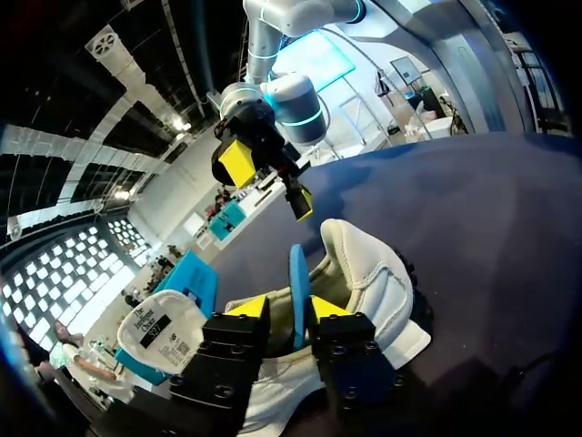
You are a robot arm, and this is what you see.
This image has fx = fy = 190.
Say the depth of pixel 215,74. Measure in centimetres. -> Approximately 479.6 centimetres.
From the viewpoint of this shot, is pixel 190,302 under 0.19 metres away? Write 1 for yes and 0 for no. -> 1
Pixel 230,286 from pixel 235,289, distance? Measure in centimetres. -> It comes to 4.4 centimetres.
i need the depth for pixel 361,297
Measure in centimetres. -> 9.1 centimetres.
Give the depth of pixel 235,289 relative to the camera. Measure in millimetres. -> I'd estimate 454 millimetres.
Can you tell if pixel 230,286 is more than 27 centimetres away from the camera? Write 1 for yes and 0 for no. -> 1
